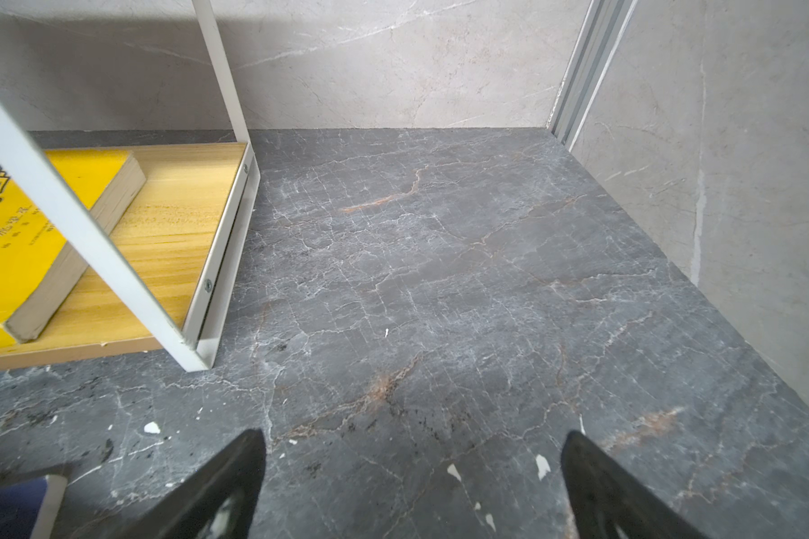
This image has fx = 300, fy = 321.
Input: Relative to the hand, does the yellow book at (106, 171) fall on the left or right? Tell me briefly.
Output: Left.
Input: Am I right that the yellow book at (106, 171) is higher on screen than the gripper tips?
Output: Yes.
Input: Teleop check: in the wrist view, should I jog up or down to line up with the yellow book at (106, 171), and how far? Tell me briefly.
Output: Roughly 5.1 centimetres up.
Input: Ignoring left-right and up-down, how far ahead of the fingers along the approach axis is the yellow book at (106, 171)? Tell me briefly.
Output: 15.5 centimetres.
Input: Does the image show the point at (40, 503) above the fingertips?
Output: No.
